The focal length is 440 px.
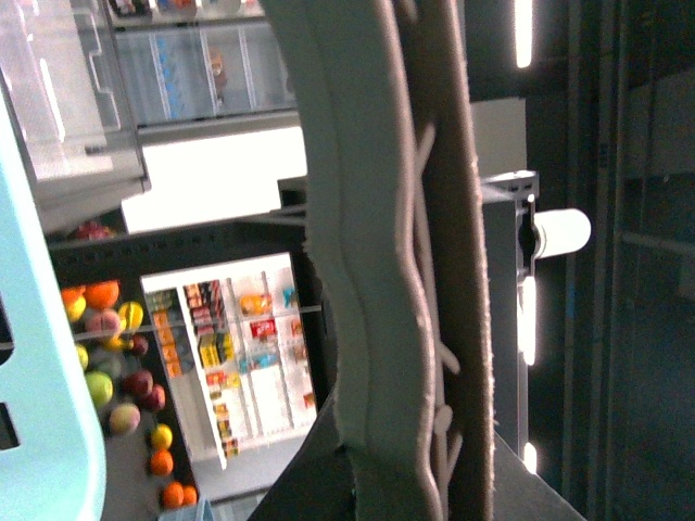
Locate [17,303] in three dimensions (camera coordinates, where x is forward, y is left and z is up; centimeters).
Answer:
(19.5, 14.9, -1.8)

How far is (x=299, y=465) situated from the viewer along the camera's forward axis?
2.52 inches

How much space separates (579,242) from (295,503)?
0.91 meters

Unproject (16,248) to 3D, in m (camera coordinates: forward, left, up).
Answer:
(0.189, 0.146, 0.007)

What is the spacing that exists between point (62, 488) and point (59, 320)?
7.7 cm

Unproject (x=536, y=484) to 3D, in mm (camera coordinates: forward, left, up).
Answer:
(63, -28, -32)

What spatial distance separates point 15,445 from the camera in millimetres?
206

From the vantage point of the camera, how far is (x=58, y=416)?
206 millimetres

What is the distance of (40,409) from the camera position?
205mm

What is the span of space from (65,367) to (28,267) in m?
0.05

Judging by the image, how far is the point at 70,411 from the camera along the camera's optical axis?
0.21 m

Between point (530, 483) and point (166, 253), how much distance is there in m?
0.65

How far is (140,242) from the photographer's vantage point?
62.9 centimetres

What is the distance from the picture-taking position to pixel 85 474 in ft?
0.67

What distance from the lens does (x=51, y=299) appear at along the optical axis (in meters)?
0.20

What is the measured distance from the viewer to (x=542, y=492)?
0.06 m
